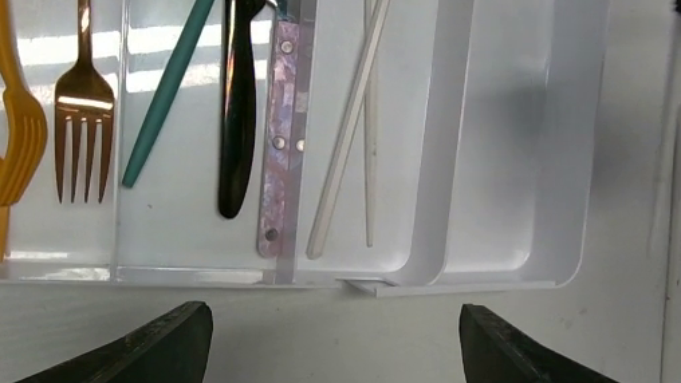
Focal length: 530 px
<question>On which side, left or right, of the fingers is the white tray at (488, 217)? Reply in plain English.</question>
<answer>The answer is right.</answer>
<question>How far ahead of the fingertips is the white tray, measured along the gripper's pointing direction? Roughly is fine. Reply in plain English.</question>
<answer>About 0.15m along the axis.</answer>
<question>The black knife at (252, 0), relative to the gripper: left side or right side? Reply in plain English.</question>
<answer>Left.</answer>
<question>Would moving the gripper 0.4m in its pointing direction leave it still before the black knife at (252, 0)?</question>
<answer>no</answer>
